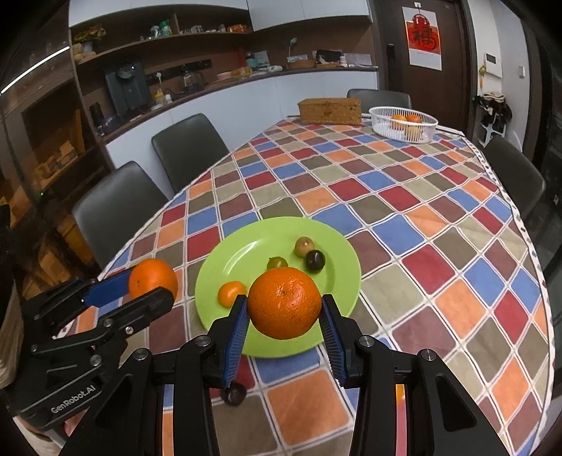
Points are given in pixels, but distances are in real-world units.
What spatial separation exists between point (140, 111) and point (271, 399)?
5.095 feet

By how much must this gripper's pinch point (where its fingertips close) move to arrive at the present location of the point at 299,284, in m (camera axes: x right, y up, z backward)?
(0.007, 0.014, 0.018)

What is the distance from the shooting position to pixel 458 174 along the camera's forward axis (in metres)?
0.410

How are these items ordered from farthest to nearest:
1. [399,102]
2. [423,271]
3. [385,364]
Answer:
[399,102] > [423,271] > [385,364]

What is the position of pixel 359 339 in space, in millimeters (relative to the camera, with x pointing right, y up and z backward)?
(30, -39, -77)

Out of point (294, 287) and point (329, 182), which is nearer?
point (294, 287)

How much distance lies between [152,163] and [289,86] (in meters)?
1.403

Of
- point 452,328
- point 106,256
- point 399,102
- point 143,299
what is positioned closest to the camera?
point 143,299

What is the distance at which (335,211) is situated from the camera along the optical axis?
0.373m

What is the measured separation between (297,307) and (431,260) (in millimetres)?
263

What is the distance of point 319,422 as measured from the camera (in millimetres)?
156

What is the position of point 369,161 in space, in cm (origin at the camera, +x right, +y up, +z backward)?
(21.6, 20.2, -49.3)

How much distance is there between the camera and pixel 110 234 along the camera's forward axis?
2.100 feet

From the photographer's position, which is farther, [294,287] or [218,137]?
[218,137]

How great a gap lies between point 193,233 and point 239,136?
1.225 meters

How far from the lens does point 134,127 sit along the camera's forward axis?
0.724 metres

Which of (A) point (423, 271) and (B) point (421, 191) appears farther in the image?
(B) point (421, 191)

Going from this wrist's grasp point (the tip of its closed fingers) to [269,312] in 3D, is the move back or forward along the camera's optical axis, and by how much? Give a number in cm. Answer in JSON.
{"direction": "back", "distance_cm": 2.5}

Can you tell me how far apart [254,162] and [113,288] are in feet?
1.765

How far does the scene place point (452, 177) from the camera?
15.88 inches

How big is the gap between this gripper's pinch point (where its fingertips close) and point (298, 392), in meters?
0.131

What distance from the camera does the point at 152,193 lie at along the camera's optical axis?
761 millimetres

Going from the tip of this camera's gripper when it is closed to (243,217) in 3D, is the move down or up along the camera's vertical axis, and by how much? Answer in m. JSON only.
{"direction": "up", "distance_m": 0.083}

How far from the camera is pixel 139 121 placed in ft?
2.410

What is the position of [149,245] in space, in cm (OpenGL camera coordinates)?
(-29.3, -0.8, -40.6)

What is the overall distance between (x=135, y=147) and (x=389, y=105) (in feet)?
4.210

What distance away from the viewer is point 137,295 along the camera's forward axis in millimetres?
122
